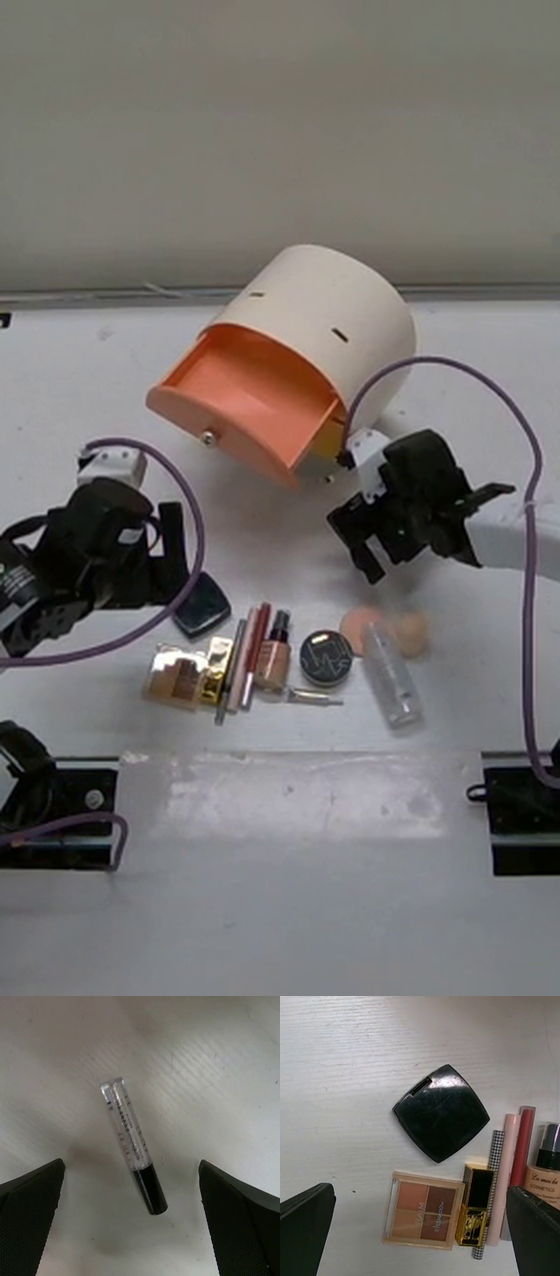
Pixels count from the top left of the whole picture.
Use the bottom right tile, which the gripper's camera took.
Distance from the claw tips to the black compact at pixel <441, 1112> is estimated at 13.2 centimeters.
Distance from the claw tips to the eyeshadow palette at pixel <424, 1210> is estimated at 15.0 centimeters.
